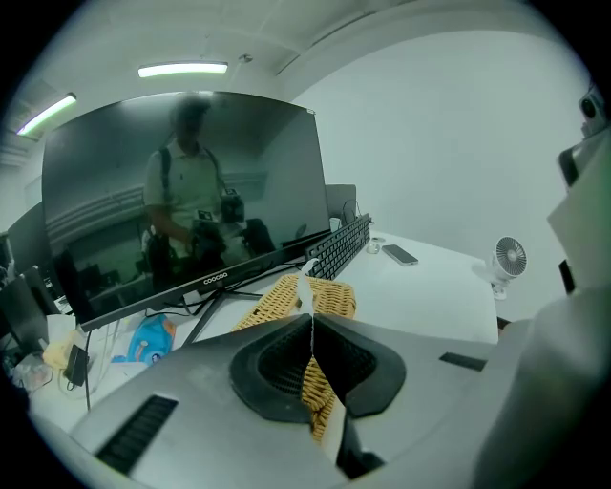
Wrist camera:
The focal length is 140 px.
Check whether the spot at pixel [360, 180] lies at a greater depth than the spot at pixel [297, 175]. Yes or no? yes
Find which of the spot at pixel [340, 185] and the spot at pixel [238, 300] lies farther from the camera. the spot at pixel [340, 185]
Tell me which of the spot at pixel [401, 228] and the spot at pixel [282, 201] is more distant from the lens. the spot at pixel [401, 228]
Give the 3D distance separating the spot at pixel [360, 180] and the spot at pixel [340, 185]. 12.7 in
Is the separation between the spot at pixel [271, 240] and the camera under 20 in? Yes or no? yes
Judging from the image, how far is the spot at pixel [238, 300] from the spot at pixel [401, 228]? 29.6 in
Next, the distance between the spot at pixel [297, 175] and the spot at pixel [282, 201]. 3.0 in
